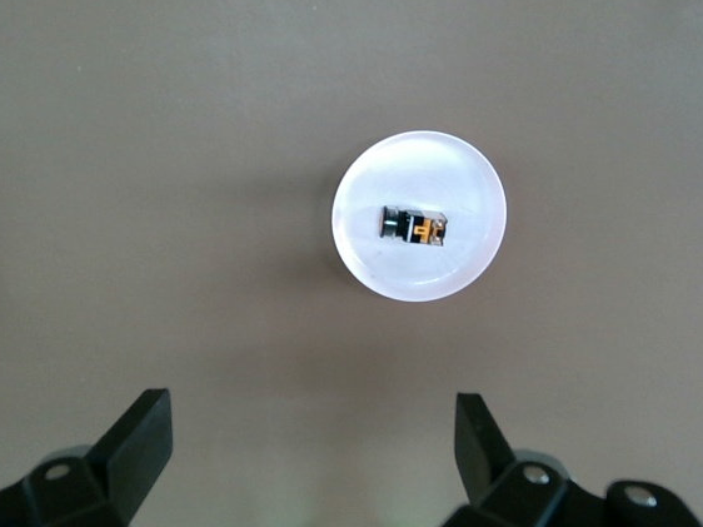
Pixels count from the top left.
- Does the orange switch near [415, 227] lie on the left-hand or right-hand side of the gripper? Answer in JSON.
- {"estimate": "right"}
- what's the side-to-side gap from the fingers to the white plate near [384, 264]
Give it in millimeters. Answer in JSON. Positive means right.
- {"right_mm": 53}
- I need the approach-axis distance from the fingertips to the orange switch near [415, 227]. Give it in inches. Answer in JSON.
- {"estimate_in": 13.2}
